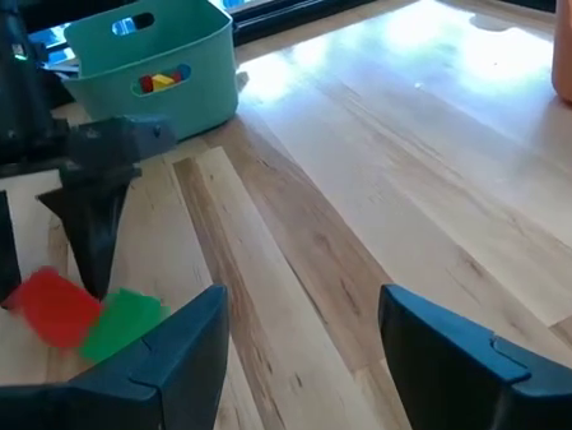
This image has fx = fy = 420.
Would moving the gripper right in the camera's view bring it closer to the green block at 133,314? no
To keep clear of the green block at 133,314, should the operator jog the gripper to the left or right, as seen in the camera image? right
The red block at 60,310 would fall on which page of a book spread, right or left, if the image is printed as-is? left
